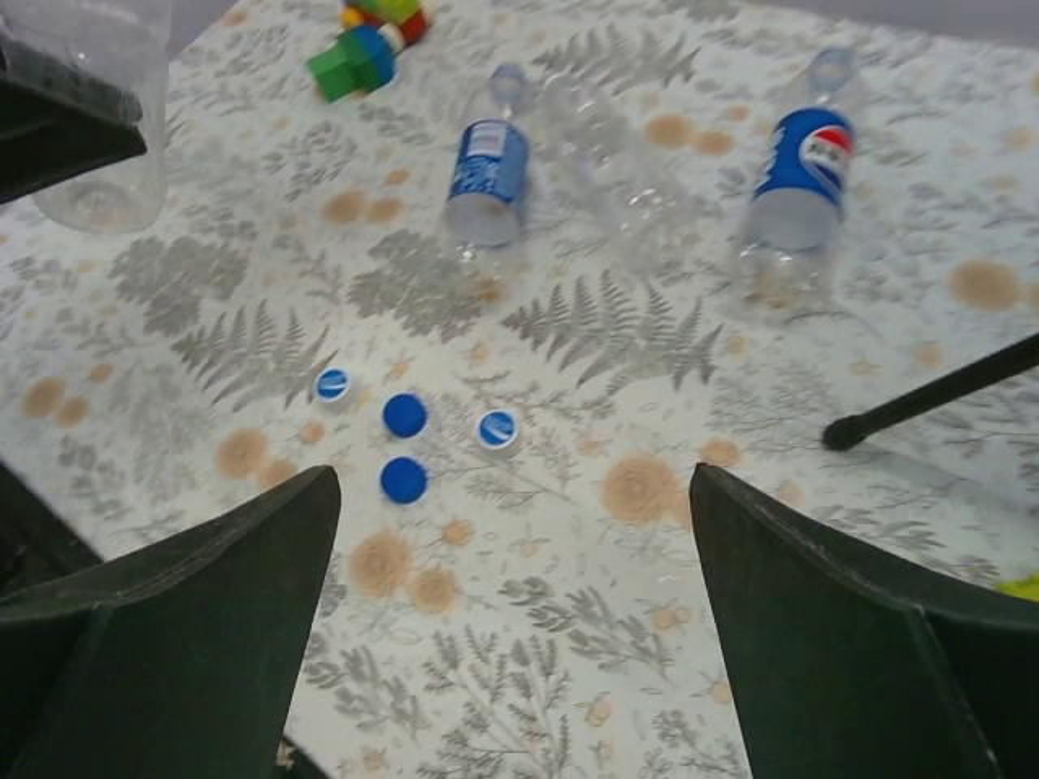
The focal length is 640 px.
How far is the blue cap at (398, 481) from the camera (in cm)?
43.1
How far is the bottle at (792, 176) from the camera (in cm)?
41.1
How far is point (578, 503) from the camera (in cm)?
40.2
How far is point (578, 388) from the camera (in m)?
0.439
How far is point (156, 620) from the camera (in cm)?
7.5
